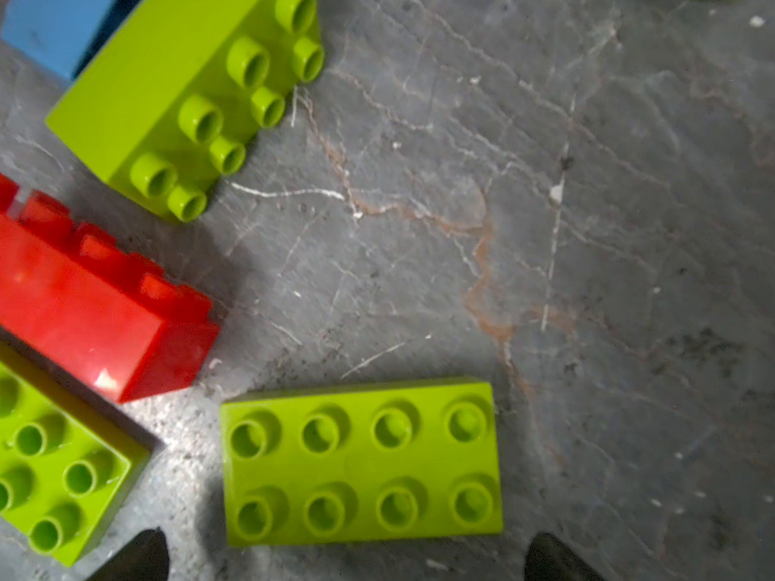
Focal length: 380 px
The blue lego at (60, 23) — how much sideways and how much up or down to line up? Needs 60mm left and 105mm up to point at the blue lego at (60, 23).
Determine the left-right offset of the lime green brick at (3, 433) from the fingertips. Best guess: 92mm left.
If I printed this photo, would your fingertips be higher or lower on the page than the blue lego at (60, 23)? In the photo, the fingertips appear lower than the blue lego at (60, 23).
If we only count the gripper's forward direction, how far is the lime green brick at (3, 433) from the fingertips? The lime green brick at (3, 433) is 20mm ahead.
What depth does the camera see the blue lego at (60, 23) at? Its depth is about 82mm.
